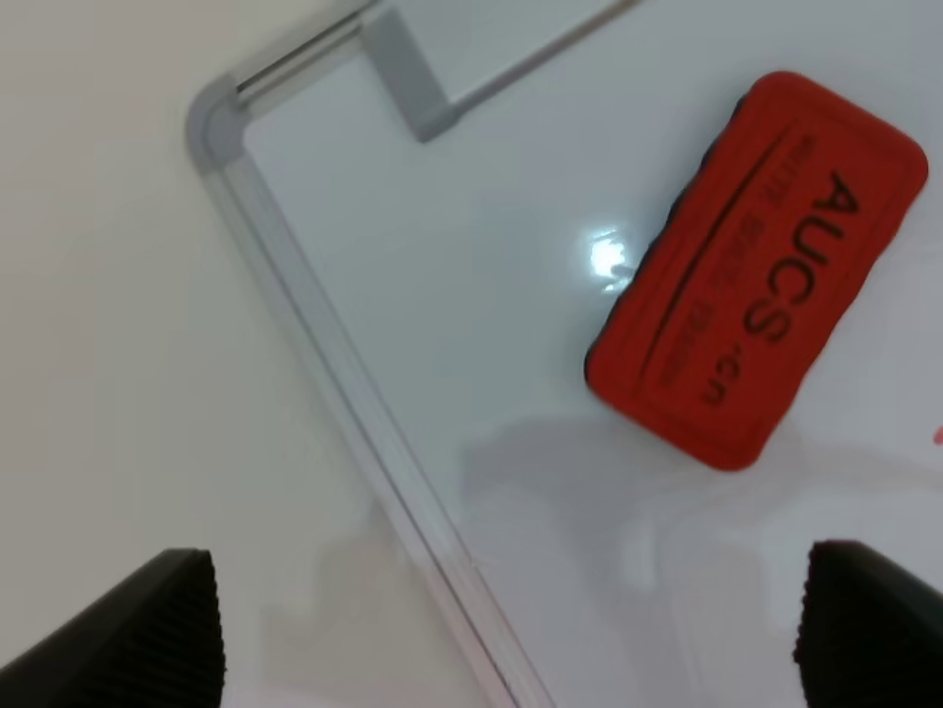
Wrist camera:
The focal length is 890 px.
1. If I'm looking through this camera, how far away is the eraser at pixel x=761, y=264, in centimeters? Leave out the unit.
24.5
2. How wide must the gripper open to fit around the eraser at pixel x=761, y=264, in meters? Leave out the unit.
0.052
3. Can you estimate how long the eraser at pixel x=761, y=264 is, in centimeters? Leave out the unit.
10.2
